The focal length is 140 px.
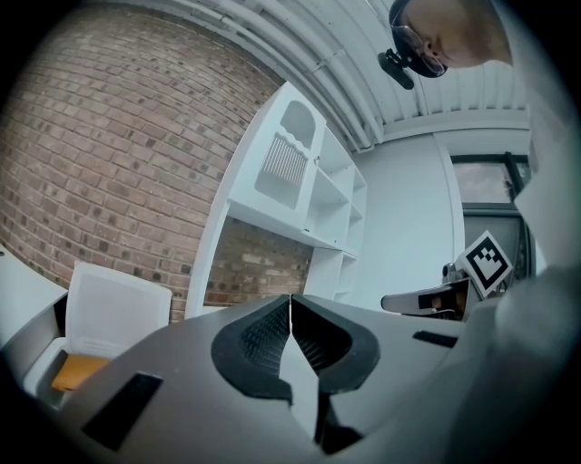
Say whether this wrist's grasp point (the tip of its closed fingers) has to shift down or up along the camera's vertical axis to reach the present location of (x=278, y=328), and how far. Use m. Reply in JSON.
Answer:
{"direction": "down", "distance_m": 0.019}

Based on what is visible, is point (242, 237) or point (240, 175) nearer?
point (240, 175)

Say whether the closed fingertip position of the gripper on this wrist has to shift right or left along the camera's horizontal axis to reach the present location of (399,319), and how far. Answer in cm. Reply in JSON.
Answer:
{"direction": "right", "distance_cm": 5.4}

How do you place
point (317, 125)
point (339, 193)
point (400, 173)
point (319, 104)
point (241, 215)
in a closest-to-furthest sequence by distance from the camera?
point (241, 215) → point (317, 125) → point (339, 193) → point (319, 104) → point (400, 173)

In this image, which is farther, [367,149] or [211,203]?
[367,149]

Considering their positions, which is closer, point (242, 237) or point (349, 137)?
point (242, 237)

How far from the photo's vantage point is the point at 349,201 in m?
0.857

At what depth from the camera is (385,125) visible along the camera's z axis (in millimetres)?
1294

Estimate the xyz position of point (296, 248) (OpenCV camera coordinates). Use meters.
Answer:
(0.049, 0.143, 0.975)

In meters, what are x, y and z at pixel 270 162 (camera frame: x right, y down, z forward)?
(-0.065, -0.224, 0.432)

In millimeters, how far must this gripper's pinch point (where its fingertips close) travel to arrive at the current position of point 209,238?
359

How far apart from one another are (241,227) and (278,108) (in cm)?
56.9

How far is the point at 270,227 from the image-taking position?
2.175ft

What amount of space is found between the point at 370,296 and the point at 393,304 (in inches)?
45.51

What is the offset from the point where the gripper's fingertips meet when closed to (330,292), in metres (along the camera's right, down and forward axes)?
(0.245, 0.336, 0.665)

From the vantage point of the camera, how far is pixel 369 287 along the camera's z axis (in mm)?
1074

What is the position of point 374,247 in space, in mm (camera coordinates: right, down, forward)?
(799, 179, 1163)

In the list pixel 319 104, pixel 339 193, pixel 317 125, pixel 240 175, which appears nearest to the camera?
pixel 240 175

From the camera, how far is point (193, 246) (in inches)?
21.29

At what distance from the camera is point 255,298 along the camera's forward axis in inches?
29.72

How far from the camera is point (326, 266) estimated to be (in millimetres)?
850

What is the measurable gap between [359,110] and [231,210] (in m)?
1.884

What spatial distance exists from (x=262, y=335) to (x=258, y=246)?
0.715 m

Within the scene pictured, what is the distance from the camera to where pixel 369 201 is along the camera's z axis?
1349 mm

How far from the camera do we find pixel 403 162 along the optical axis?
1.173 metres

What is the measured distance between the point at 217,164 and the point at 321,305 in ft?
2.407

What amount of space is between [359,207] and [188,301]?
1.271m
